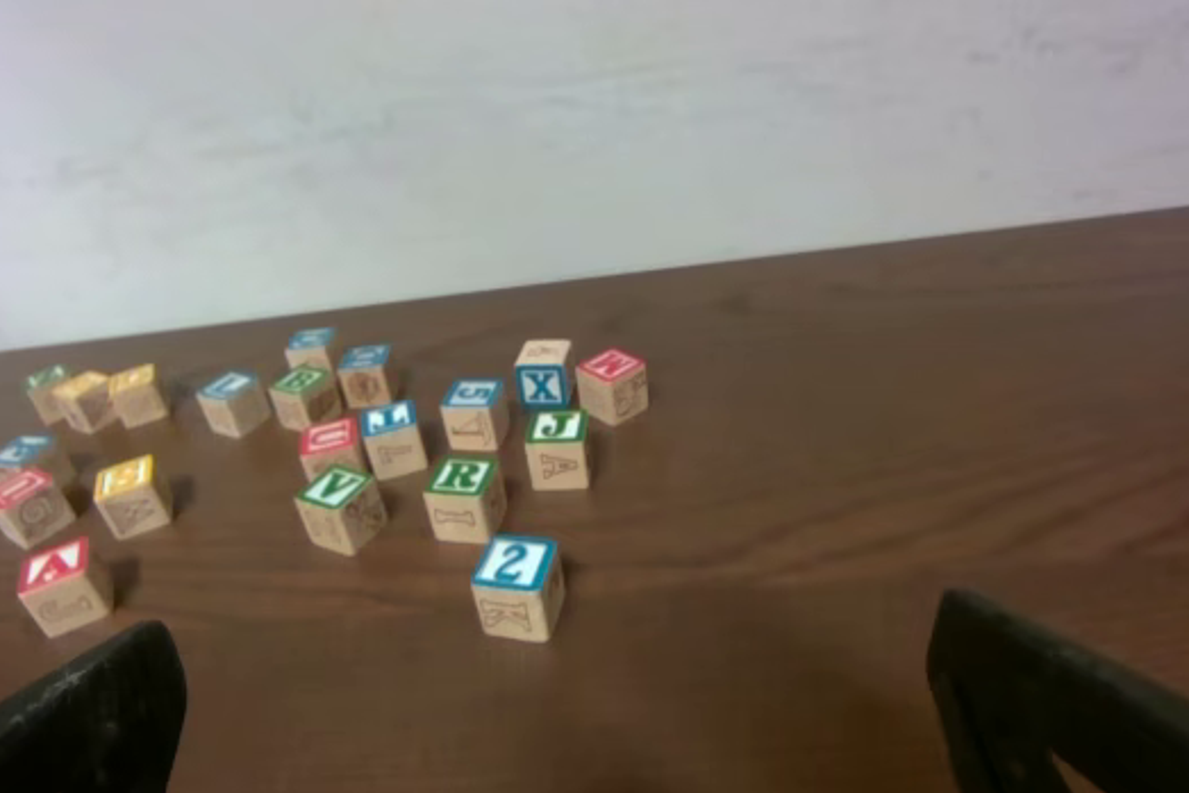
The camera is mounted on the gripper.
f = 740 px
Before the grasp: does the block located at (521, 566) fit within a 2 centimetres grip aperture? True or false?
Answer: False.
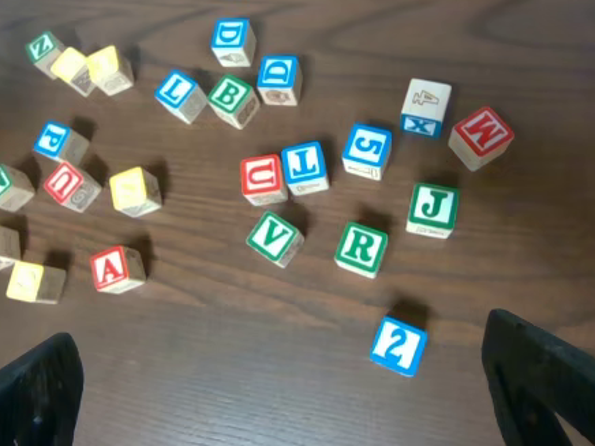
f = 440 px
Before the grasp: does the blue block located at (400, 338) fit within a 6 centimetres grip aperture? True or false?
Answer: True.
